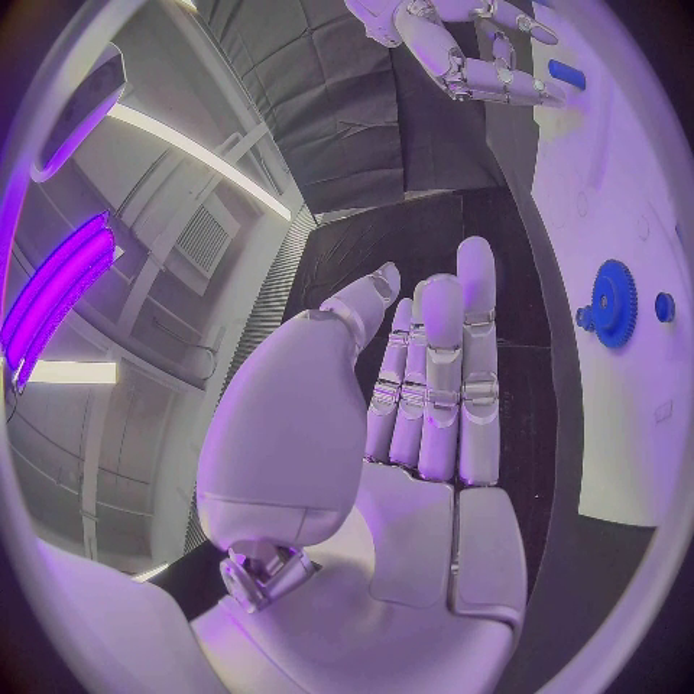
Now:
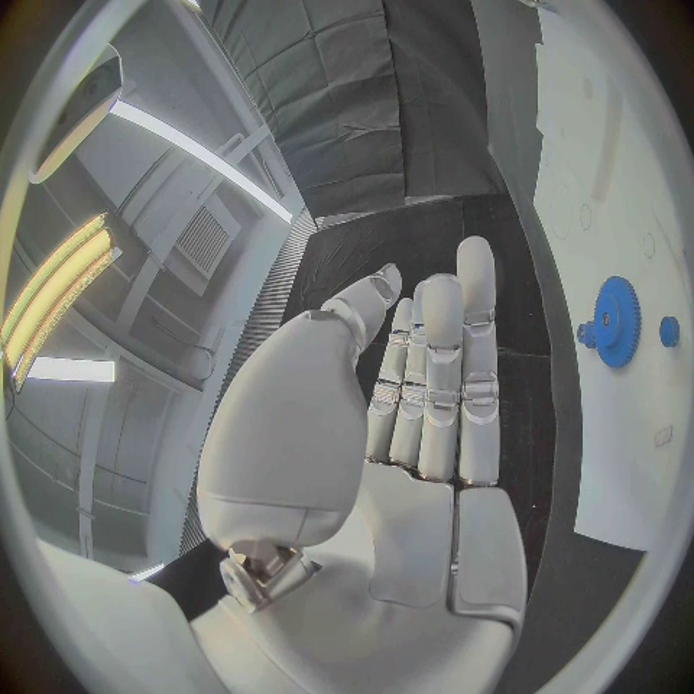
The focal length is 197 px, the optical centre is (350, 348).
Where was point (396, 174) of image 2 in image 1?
[395, 169]
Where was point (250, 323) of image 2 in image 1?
[251, 321]
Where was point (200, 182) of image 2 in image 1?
[199, 182]
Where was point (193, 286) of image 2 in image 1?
[193, 286]
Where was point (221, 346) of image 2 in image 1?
[223, 345]
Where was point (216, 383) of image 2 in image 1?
[218, 382]
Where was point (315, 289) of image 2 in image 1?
[316, 286]
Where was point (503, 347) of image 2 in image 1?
[504, 339]
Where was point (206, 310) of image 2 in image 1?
[206, 309]
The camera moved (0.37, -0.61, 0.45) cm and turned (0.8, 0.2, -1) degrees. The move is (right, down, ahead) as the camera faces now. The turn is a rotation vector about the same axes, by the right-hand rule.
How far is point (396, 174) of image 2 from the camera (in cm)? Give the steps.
Same point in image 1: (395, 169)
Lens distortion: too large to triangulate
Depth ≈ 83.3 cm
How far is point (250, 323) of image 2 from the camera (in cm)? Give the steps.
Same point in image 1: (251, 321)
Lens distortion: too large to triangulate
Depth ≈ 121.9 cm
